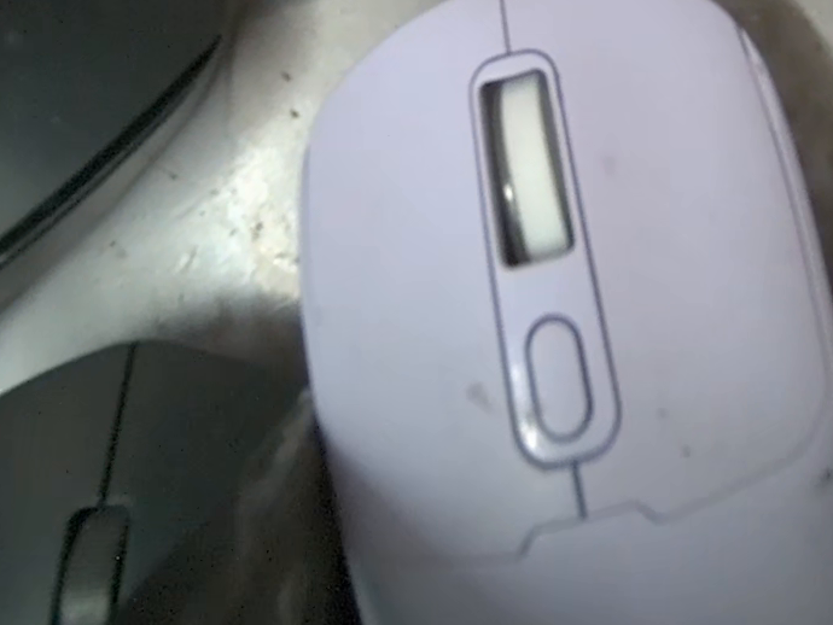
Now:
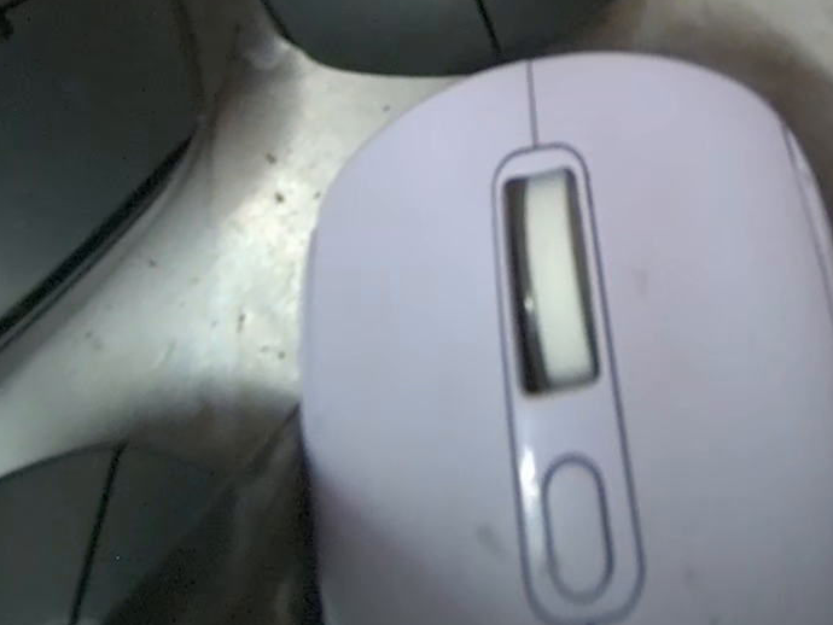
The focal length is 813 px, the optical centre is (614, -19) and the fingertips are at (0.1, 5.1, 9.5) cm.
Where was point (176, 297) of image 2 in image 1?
[196, 208]
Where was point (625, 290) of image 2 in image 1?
[595, 172]
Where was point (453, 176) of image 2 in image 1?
[435, 82]
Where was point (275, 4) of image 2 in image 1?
out of view
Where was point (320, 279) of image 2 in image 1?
[315, 174]
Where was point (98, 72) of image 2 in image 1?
out of view
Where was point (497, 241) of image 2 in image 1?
[477, 137]
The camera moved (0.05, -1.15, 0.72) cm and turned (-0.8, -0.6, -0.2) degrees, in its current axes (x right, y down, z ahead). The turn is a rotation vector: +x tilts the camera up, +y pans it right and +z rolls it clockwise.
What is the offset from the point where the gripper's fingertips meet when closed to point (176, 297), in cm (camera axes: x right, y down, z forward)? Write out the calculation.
In image 1: (196, 208)
Lens distortion: small
Corrected for the turn = (196, 208) rotated by (0.8, 0.6, 0.2) degrees = (207, 193)
Shift in y = 193 - 297 = -104 px
Pixels from centre = 193 - (-19) = 212 px
Depth = (focal length · move down - pixels from centre · move ahead) / shift = (813 · (-1.15) - 212 · 0.72) / (-104) = (-934.95 - 152.64) / (-104) = -1087.59 / (-104) = 10.5 cm
Right of the camera ≈ -5.7 cm
Down from the camera ≈ 3.8 cm
From the fingertips = (right, down, depth) - fingertips = (-5.7, 3.8, 10.5) - (0.1, 5.1, 9.5) = (-5.8, -1.3, 1.0) cm
Between the fingers? no
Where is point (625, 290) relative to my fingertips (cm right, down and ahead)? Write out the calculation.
In image 1: (595, 172)
Lens distortion: small
Corrected for the turn = (595, 172) rotated by (0.8, 0.6, 0.2) degrees = (603, 160)
Shift in y = 160 - 290 = -130 px
Pixels from centre = 160 - (-19) = 179 px
Depth = (focal length · move down - pixels from centre · move ahead) / shift = (813 · (-1.15) - 179 · 0.72) / (-130) = (-934.95 - 128.88) / (-130) = -1063.83 / (-130) = 8.2 cm
Right of the camera ≈ 0.1 cm
Down from the camera ≈ 2.9 cm
From the fingertips = (right, down, depth) - fingertips = (0.1, 2.9, 8.2) - (0.1, 5.1, 9.5) = (0.0, -2.2, -1.3) cm
Between the fingers? no
